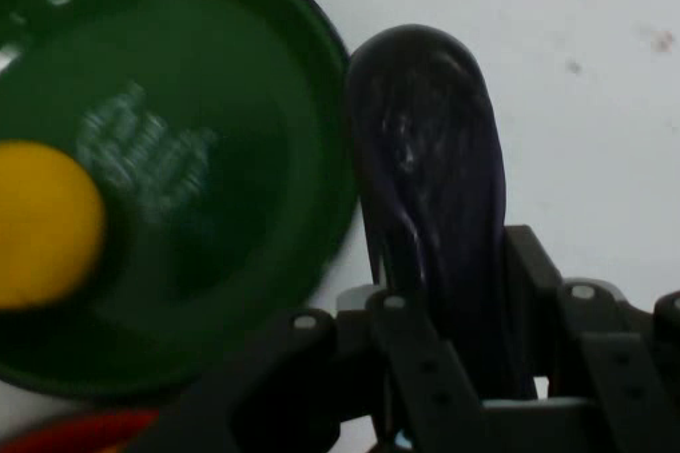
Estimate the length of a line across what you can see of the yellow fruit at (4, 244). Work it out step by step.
True size ~ 7.0 cm
Endpoints: (4, 142), (4, 312)
Size in pixels = 312 - 142 = 170 px
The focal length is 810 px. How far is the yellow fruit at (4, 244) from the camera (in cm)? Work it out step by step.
Depth = focal length * true size / size in pixels = 810 * 7.0 / 170 = 33.4 cm
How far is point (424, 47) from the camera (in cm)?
19.4
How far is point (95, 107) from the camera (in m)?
0.377
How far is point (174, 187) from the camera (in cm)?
37.0
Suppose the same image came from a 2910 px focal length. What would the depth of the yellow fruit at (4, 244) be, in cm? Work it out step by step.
Depth = focal length * true size / size in pixels = 2910 * 7.0 / 170 = 119.8 cm
